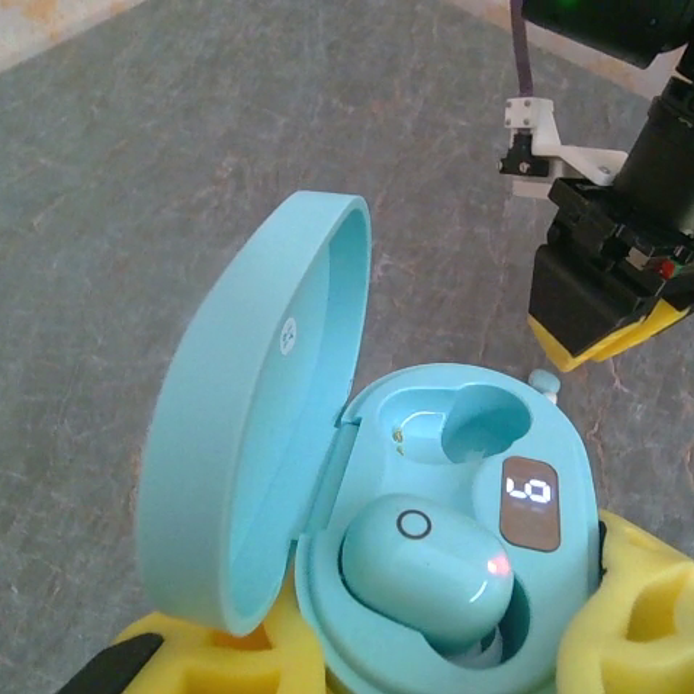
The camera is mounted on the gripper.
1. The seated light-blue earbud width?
0.015 m
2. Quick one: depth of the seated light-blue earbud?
0.066 m
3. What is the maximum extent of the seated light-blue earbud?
0.021 m
